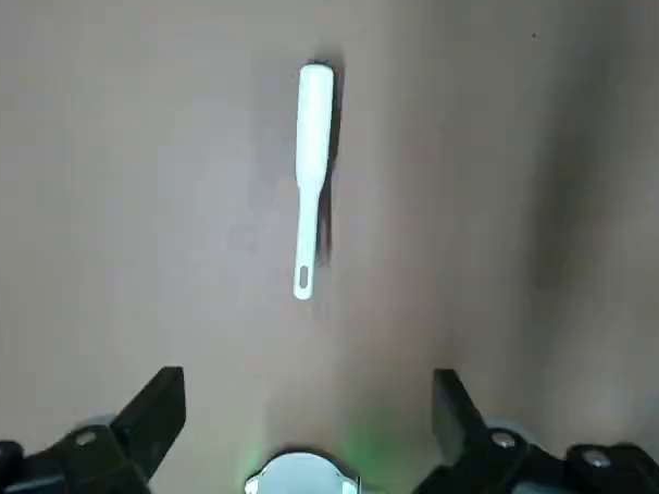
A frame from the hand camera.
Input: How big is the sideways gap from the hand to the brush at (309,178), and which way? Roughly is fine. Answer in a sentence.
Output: I'd say 28mm left.
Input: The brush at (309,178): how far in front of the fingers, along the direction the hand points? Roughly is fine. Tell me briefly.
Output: 373mm ahead.
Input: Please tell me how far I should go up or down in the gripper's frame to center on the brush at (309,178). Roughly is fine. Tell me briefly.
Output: Estimate: 77mm up.
